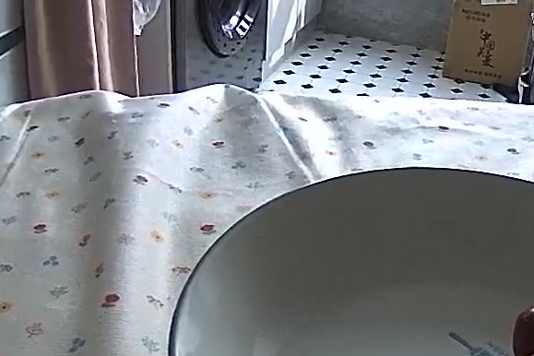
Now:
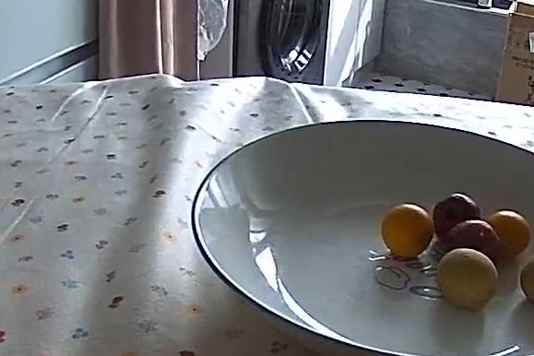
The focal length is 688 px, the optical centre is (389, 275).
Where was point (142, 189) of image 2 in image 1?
[86, 286]
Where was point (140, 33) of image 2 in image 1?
[70, 17]
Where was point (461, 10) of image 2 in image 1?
out of view
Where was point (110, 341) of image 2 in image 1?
out of view
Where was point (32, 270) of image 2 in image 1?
out of view
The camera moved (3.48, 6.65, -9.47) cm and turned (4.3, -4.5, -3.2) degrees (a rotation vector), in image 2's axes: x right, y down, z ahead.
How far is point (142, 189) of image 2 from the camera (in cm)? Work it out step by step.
Match in image 1: (86, 286)
Lens distortion: too large to triangulate
Depth by eye ≈ 36.7 cm
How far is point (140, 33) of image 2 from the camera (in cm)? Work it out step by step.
Match in image 1: (70, 17)
Lens distortion: too large to triangulate
Depth by eye ≈ 116.2 cm
